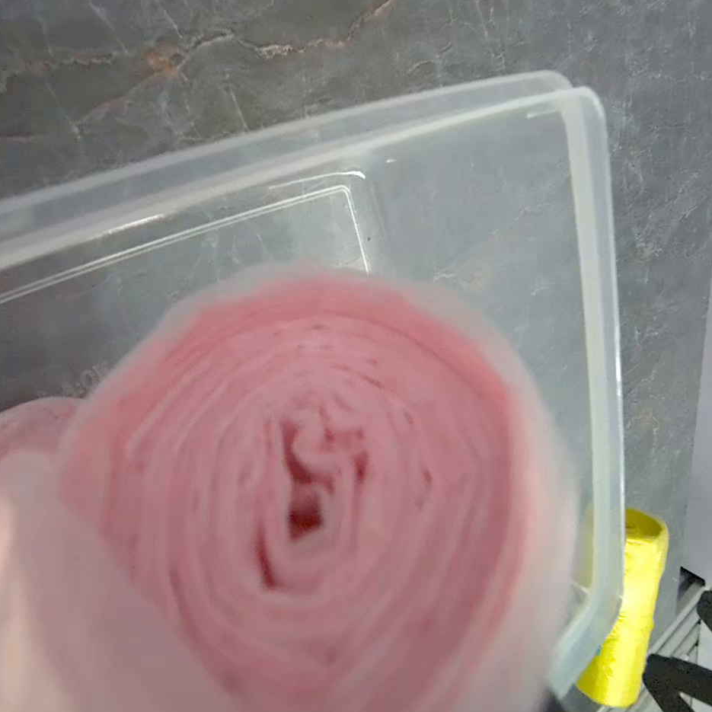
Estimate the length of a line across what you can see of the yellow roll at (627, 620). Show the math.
Real span ~ 13.2 cm
Endpoints: (604, 703), (656, 518)
Span in pixels = sqrt((656 - 604)**2 + (703 - 518)**2) = 192 px
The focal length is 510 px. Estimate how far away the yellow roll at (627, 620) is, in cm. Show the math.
Depth = focal length * real span / span in pixels = 510 * 13.2 / 192 = 35.1 cm
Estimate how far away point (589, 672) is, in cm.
37.2
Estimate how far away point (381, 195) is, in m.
0.225
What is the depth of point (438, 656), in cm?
7.0
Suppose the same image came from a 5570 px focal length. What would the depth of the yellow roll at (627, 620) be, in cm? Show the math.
Depth = focal length * real span / span in pixels = 5570 * 13.2 / 192 = 382.9 cm
